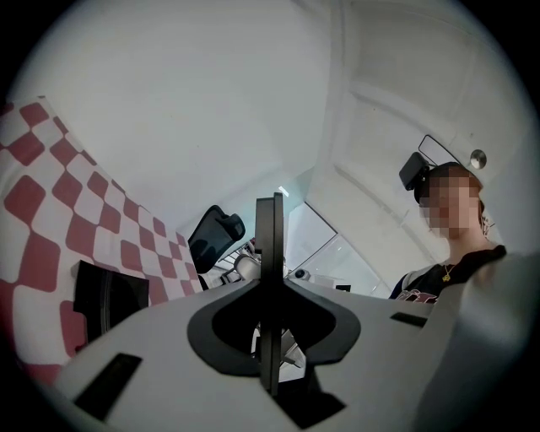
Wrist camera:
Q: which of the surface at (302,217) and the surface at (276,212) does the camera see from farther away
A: That's the surface at (302,217).
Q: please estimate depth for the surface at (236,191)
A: The depth is 1.34m.
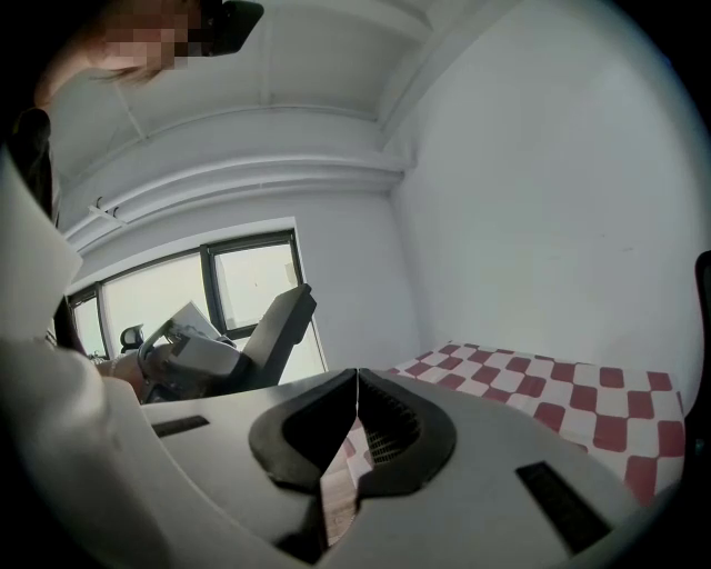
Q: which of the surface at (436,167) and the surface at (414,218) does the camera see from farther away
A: That's the surface at (414,218).
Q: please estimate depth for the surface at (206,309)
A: The depth is 1.30m.
